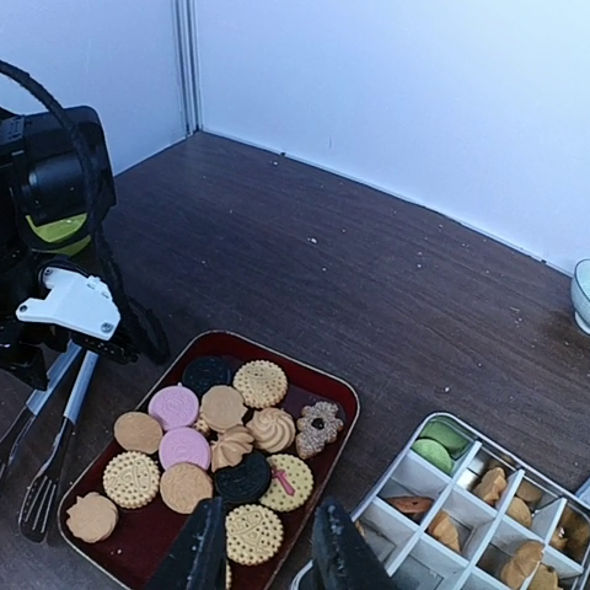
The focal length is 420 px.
remaining end effector advance to the red tray @ [129, 556] = 9.5 cm
offset from gripper axis to the red tray @ [129, 556] = 10.2 cm left and 19.9 cm down
